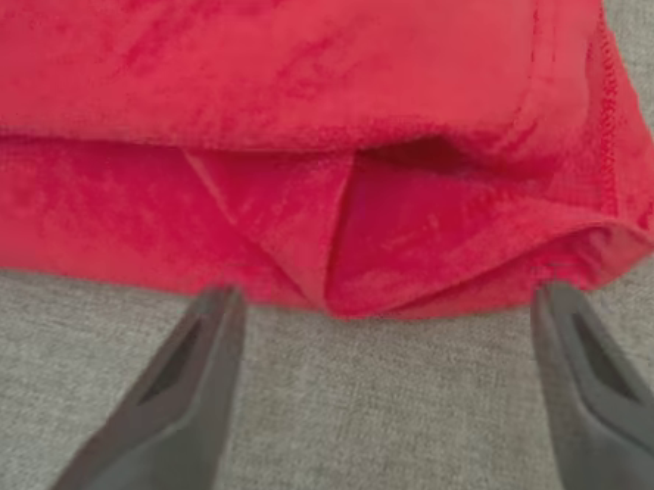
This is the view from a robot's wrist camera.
What distance is the surface at (358, 365) from the camera at? Around 152 mm.
Estimate the camera's range to the surface at (137, 44). Around 143 mm.
How much depth separates the surface at (97, 462) from the surface at (391, 133)? Around 55 mm.
Tell me the distance between the surface at (31, 175) and the surface at (391, 133). Around 82 mm.
Estimate depth: the surface at (31, 175). Around 167 mm.
From where this photo was taken, how far away is the surface at (479, 486)? Around 140 mm.
Quick one: depth of the surface at (112, 37)? Around 143 mm.
How far apart, point to point, are the surface at (112, 37) and the surface at (97, 462)? Around 90 mm.
